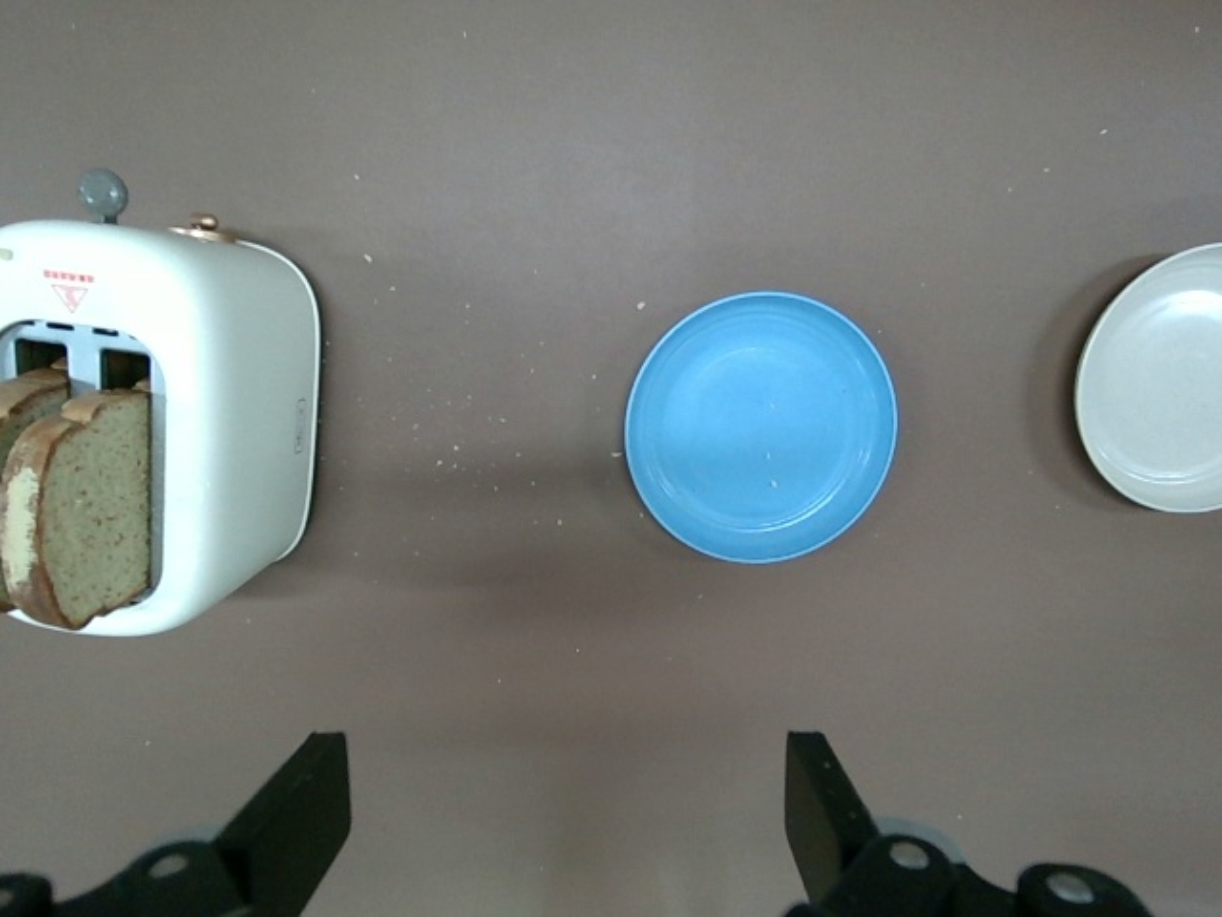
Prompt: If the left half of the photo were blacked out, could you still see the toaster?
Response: No

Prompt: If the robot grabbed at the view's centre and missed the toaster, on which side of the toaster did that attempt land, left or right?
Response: Right

